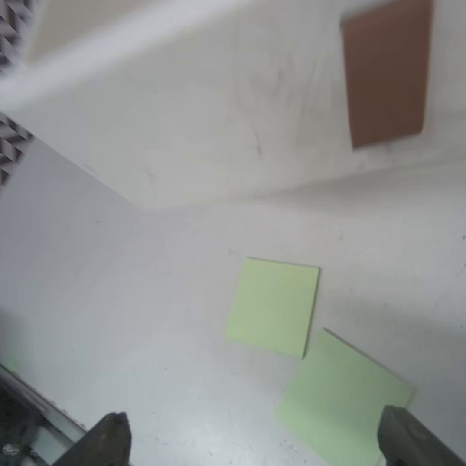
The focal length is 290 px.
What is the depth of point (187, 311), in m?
0.304
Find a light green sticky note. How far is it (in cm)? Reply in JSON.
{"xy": [339, 393], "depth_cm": 22.8}
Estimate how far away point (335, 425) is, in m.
0.222
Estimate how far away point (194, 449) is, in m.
0.253
